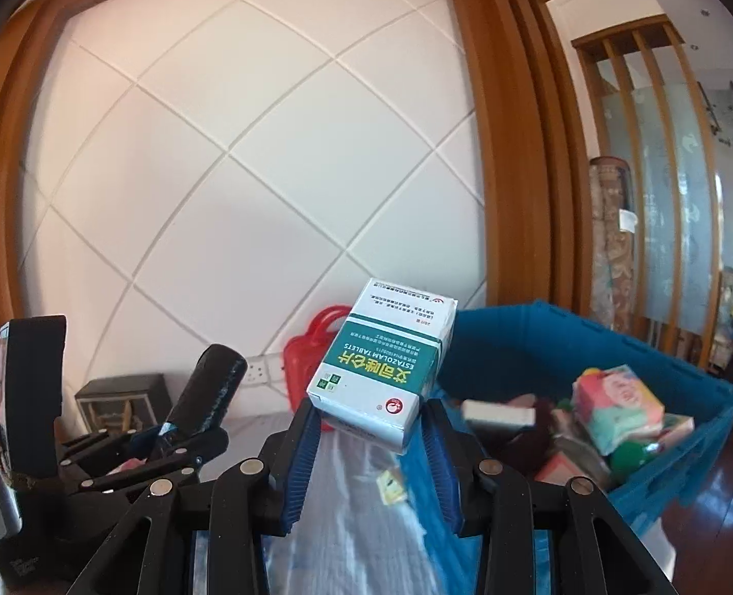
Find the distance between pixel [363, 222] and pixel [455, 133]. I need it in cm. It comes to 43.8 centimetres.
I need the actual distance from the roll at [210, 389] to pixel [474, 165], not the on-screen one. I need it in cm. Looks like 100.3 centimetres.
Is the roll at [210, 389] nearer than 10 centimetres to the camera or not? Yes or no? No.
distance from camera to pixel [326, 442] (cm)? Close to 69.6 centimetres.
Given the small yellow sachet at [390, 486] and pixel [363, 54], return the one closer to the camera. The small yellow sachet at [390, 486] is in front.
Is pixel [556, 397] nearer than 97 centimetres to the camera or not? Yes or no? Yes.
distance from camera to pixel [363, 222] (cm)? Pixel [363, 222] sits about 85.2 centimetres away.
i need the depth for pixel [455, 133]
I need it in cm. The camera is 89.1 centimetres from pixel [455, 133].
